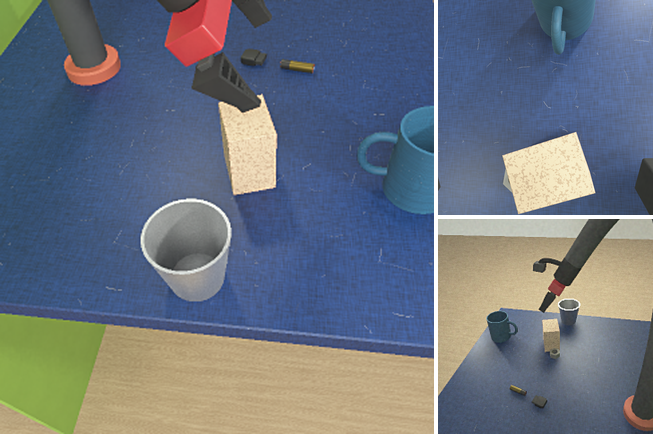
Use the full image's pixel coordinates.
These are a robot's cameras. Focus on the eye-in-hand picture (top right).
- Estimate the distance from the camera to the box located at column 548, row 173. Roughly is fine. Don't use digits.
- one hundred seventy-three millimetres
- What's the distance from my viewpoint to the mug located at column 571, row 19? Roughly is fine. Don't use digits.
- two hundred twenty-seven millimetres
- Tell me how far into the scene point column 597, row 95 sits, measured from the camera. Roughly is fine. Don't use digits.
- two hundred sixty millimetres
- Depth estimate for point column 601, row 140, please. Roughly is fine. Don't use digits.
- two hundred fifty-three millimetres
